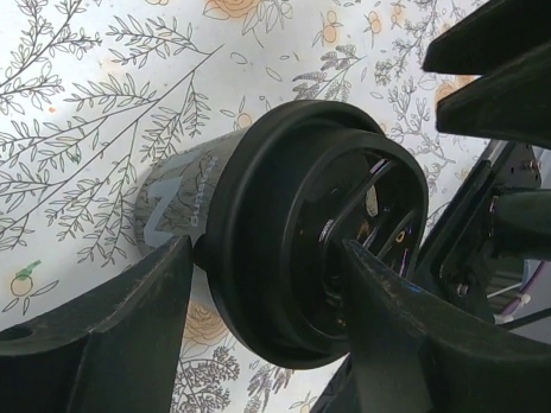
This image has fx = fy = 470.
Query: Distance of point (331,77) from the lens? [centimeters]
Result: 29.2
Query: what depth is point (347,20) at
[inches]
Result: 11.8
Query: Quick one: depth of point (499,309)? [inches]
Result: 17.7
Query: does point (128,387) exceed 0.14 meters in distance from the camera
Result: no
